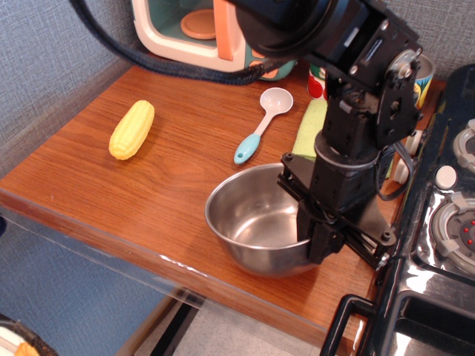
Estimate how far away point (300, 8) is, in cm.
16.1
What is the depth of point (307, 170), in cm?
32.6
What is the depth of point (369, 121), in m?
0.247
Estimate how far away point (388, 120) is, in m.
0.242
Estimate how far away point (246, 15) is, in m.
0.178
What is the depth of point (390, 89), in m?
0.223
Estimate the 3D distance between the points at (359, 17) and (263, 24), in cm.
4.8
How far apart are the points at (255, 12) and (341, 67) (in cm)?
6.7
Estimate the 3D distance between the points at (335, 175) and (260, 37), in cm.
13.3
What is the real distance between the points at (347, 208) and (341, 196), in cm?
1.8
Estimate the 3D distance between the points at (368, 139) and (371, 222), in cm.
6.2
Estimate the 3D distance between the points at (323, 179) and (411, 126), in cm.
6.3
